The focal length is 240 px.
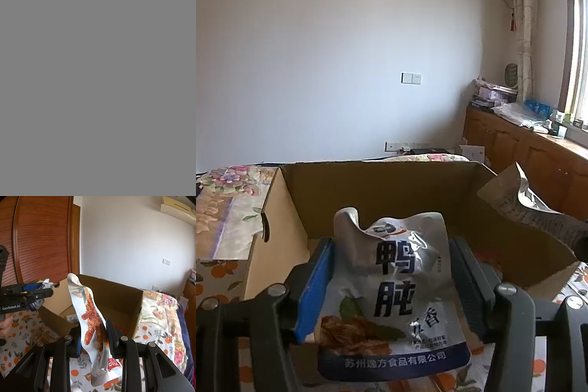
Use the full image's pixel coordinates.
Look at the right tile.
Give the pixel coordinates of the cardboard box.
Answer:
(396, 191)

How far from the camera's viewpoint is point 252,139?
169.3cm

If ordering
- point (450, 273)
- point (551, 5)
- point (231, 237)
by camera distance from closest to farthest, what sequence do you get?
point (450, 273) < point (231, 237) < point (551, 5)

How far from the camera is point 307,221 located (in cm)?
34.1

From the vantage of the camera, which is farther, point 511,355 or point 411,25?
point 411,25

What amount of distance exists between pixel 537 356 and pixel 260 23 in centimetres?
211.6

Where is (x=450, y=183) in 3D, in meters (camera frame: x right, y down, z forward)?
(0.092, -0.019, 0.371)

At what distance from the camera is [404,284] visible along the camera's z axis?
0.331 feet

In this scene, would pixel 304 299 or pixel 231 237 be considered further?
pixel 231 237

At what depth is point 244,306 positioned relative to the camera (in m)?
0.067

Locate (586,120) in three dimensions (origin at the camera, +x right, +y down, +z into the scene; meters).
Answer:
(1.548, -0.570, 1.391)

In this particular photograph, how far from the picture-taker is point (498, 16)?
1671mm

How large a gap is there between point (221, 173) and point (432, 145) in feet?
5.877

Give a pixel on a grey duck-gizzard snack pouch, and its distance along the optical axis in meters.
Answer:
(392,297), 0.098 meters

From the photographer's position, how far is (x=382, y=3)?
4.670 feet

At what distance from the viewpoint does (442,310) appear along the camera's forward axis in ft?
0.327

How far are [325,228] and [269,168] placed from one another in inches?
35.16

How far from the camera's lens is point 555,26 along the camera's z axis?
4.139 ft

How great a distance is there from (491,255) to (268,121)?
186.1 cm
